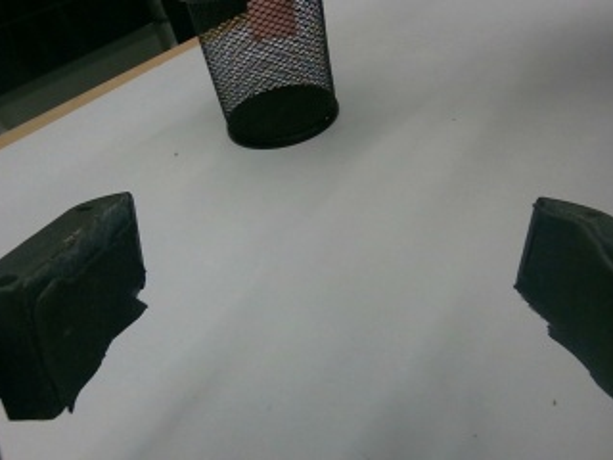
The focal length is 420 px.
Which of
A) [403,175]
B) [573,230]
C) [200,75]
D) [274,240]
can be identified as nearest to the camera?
[573,230]

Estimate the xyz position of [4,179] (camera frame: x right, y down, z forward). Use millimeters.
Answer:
(-242, -41, 327)

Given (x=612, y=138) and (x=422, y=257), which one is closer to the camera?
(x=422, y=257)

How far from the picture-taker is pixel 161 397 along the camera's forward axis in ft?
0.519

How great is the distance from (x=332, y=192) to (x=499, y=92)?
0.148 meters

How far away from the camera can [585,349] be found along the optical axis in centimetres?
7.8

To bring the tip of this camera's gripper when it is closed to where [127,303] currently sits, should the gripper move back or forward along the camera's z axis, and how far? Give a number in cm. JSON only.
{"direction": "back", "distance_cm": 2.5}

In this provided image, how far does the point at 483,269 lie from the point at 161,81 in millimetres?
379

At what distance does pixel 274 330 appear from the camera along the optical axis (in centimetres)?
17.2

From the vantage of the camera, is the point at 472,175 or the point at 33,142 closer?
the point at 472,175

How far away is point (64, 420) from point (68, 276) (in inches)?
4.84

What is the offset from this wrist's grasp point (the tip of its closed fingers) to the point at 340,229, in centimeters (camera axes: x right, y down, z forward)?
(0.9, -0.2, 10.0)

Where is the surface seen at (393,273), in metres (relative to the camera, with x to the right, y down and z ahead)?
(0.038, 0.019, 0.184)

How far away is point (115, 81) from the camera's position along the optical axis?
1.656 feet

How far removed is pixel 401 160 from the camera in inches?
9.75

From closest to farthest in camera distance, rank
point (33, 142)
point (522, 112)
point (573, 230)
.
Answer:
point (573, 230) < point (522, 112) < point (33, 142)

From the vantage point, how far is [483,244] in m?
0.187

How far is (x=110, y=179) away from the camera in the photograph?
0.295 metres

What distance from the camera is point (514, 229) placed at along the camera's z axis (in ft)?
0.624

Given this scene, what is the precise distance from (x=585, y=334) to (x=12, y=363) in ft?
0.323

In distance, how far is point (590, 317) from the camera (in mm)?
76

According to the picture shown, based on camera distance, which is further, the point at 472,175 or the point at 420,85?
the point at 420,85

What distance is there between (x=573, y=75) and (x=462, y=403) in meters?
0.258

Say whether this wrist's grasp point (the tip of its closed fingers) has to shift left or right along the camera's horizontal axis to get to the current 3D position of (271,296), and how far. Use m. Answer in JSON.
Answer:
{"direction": "left", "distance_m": 0.024}

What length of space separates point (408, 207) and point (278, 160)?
0.321ft

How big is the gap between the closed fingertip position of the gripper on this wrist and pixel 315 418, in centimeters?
7.0

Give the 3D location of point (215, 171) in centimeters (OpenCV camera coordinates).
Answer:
(-6.0, -3.9, 27.6)
